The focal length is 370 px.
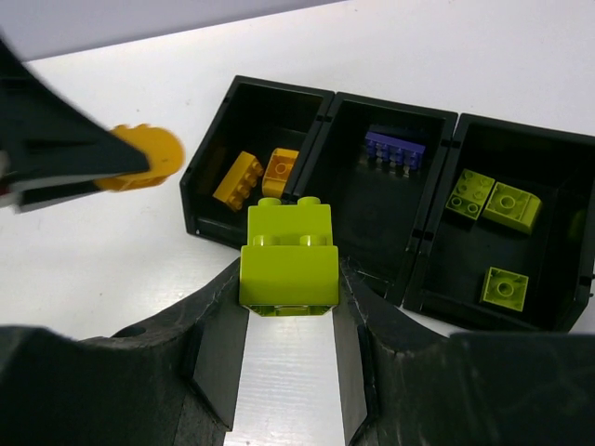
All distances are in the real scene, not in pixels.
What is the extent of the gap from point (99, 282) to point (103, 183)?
234 mm

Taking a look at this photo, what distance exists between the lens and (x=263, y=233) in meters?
0.135

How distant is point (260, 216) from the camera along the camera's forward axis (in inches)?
5.42

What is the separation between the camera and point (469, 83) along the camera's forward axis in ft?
1.392

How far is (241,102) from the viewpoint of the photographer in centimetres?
40.8

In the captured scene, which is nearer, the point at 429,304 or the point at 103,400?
the point at 103,400

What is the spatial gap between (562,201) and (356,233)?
0.643 ft

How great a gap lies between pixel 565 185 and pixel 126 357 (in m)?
0.405

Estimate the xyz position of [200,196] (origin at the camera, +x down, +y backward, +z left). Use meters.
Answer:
(-0.026, -0.391, 0.112)

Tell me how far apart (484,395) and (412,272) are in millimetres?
282

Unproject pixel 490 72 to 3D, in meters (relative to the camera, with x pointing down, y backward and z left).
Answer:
(-0.173, -0.422, -0.217)

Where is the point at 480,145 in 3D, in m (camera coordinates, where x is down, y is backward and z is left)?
(-0.071, -0.341, -0.165)

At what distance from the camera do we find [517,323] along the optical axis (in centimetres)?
28.6

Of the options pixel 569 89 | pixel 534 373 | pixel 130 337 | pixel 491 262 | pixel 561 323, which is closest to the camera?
pixel 534 373

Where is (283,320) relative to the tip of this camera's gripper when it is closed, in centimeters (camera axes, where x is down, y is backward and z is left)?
(8.3, -22.5, 1.7)

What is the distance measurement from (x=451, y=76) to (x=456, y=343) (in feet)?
1.537

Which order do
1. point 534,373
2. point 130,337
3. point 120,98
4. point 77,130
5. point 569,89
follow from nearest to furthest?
point 534,373 → point 130,337 → point 77,130 → point 569,89 → point 120,98

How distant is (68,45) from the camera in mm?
619

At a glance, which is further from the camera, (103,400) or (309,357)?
(309,357)

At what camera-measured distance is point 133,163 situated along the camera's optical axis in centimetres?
25.1

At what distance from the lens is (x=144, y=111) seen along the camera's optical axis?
0.527 meters

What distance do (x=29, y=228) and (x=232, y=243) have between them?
1.065 ft

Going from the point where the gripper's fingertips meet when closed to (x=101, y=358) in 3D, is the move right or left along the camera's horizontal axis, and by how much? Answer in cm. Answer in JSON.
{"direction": "left", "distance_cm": 1.9}

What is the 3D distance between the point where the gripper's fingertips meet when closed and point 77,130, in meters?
0.174

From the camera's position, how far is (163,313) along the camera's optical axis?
90mm

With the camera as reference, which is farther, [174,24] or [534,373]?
[174,24]

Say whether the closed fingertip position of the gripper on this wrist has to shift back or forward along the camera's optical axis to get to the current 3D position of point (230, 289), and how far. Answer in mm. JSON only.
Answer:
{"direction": "back", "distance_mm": 41}
